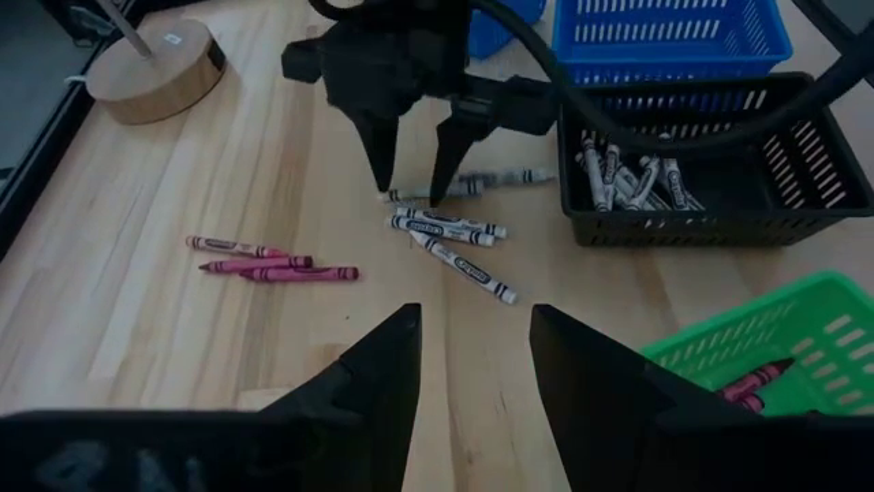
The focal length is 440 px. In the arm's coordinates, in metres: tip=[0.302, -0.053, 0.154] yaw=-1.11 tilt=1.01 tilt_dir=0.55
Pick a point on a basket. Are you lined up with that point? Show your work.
Basket: pixel (710, 220)
Going straight down, the gripper lands at: (505, 464)
Offset right in the image: about 0.126 m
Offset up in the image: about 0.109 m
Image right, in the arm's axes = (cos(yaw), sin(yaw)) = (cos(-1.11), sin(-1.11)) = (0.445, -0.896)
Image up, in the arm's axes = (-sin(yaw), cos(yaw)) = (0.896, 0.445)
Move = offset right * image right + offset up * image up = 0.126 * (0.445, -0.896) + 0.109 * (0.896, 0.445) = (0.154, -0.064) m
Goal = tip + move = (0.302, -0.053) + (0.154, -0.064) = (0.456, -0.117) m
Length of the move = sqrt(0.154^2 + (-0.064)^2) = 0.167 m
Lined up (within 0.02 m)? 0.167 >= 0.02, so no
